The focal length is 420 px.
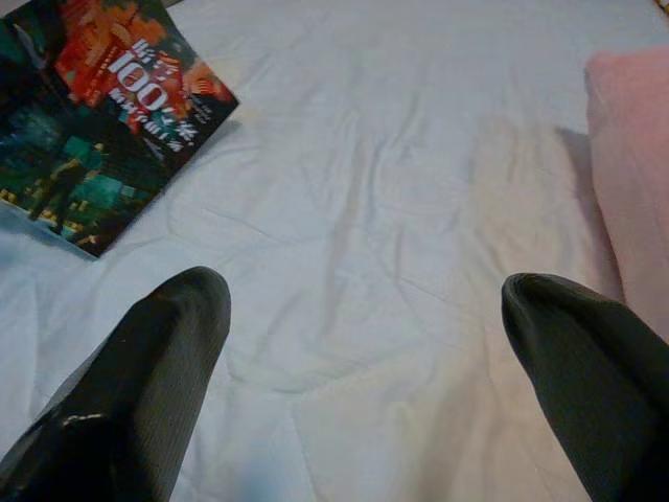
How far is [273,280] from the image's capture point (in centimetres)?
27.0

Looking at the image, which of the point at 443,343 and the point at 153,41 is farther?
the point at 153,41

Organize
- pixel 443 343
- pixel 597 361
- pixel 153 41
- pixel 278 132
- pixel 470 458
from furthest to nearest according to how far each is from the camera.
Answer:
pixel 278 132, pixel 153 41, pixel 443 343, pixel 470 458, pixel 597 361

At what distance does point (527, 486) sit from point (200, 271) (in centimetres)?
19.2

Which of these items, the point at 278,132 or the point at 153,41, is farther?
the point at 278,132

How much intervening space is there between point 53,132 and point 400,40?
48.4 cm

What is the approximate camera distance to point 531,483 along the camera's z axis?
201mm

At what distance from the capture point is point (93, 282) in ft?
0.84

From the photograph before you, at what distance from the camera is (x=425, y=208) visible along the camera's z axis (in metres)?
0.33

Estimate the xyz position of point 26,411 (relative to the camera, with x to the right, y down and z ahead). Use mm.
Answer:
(-151, 81, 212)

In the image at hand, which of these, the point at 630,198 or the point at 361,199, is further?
the point at 361,199

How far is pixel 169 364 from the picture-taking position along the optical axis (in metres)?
0.07

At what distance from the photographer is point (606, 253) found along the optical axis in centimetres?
30.9

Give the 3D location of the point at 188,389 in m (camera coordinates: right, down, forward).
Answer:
(-0.026, 0.026, 0.077)

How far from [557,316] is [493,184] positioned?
1.010ft

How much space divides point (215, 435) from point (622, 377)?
191 mm

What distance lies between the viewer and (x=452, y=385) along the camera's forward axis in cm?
22.8

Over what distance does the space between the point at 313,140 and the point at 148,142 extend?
14.1cm

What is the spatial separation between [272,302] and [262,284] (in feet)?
0.05

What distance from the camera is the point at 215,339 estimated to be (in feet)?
0.31

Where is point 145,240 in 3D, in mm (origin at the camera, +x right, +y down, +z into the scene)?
(-124, -6, 285)

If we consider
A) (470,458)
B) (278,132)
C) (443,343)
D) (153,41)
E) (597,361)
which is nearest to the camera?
(597,361)

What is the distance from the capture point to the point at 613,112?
0.33m
